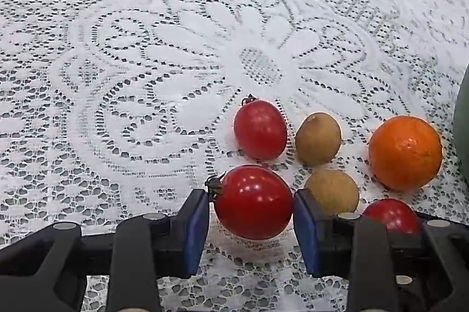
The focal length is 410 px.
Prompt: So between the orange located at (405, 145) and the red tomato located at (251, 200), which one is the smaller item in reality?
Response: red tomato

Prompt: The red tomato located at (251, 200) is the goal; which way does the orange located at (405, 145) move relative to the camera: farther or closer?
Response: closer

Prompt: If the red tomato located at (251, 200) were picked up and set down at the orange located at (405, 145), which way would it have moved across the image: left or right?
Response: right

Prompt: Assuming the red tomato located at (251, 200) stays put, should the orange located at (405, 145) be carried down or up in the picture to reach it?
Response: down

